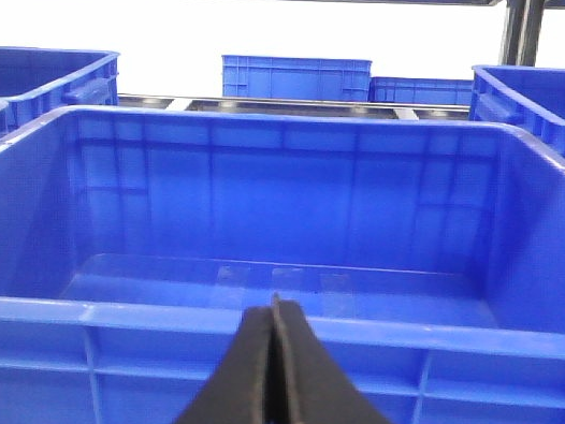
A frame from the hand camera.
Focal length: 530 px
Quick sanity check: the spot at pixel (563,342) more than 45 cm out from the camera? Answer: no
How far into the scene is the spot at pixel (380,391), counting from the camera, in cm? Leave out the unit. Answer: 22.2
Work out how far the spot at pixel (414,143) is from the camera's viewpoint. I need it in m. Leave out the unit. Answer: 0.498
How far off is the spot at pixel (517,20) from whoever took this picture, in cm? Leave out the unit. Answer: 185.0
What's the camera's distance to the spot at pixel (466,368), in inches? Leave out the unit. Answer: 8.6
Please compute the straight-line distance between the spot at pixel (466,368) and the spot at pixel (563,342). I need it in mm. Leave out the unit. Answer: 38
